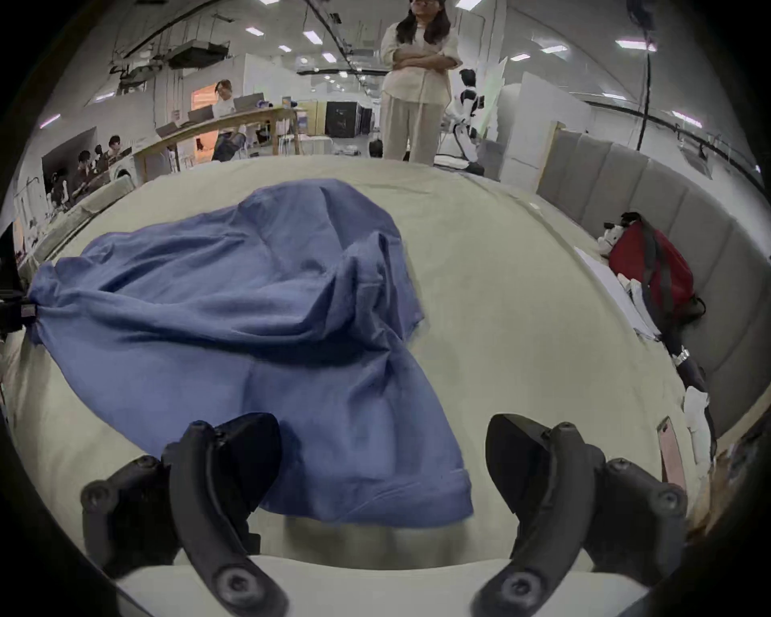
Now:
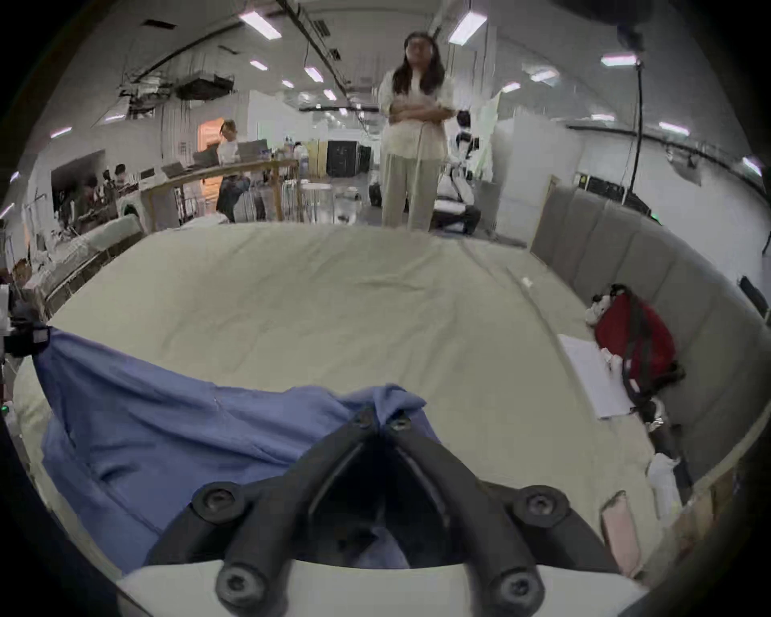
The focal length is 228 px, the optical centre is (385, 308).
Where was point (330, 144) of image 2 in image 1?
[329, 104]
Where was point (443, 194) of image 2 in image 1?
[445, 152]
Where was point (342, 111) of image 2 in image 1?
[342, 74]
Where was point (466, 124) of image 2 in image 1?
[471, 83]
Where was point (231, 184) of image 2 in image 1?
[227, 141]
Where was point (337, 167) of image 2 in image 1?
[337, 127]
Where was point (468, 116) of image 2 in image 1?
[473, 75]
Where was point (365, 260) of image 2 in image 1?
[365, 174]
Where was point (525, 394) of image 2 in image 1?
[548, 282]
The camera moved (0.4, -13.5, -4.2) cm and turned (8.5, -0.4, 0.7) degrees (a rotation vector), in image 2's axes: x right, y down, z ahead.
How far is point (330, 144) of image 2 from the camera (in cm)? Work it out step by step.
Same point in image 1: (329, 104)
Lens distortion: too large to triangulate
Estimated depth: about 584.8 cm
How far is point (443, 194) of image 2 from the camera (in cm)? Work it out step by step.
Same point in image 1: (445, 152)
Lens distortion: too large to triangulate
Estimated depth: about 268.6 cm
